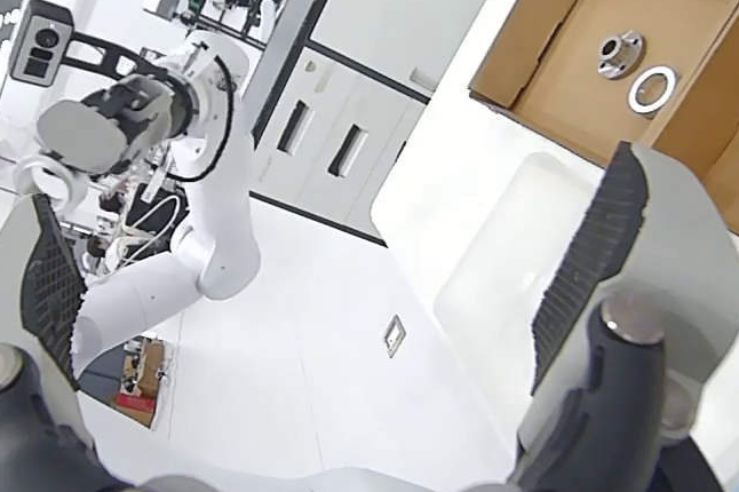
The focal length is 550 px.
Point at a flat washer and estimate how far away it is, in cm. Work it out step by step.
Location: (653, 86)
Edge pixels: (635, 112), (668, 67)
Size in pixels = √((668 − 635)² + (112 − 67)²) = 56 px
True size ≈ 5.4 cm
Distance from the camera = focal length × true size ÷ size in pixels = 550 × 5.4 ÷ 56 = 53.0 cm
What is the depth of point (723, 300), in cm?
7.5
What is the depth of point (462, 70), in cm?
91.5
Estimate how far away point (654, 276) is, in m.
0.077
